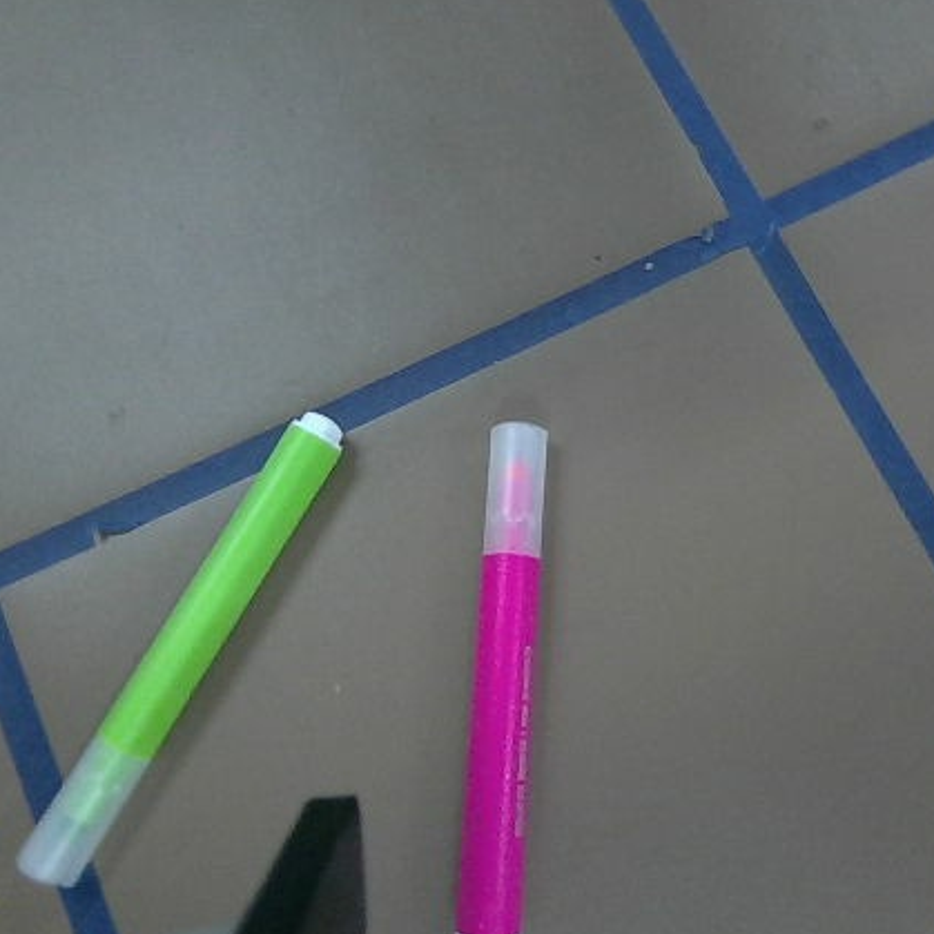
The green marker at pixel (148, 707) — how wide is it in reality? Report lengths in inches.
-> 0.6 inches
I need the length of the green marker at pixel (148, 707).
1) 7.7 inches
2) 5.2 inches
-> 2) 5.2 inches
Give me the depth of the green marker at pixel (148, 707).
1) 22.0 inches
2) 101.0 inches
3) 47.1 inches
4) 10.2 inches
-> 4) 10.2 inches
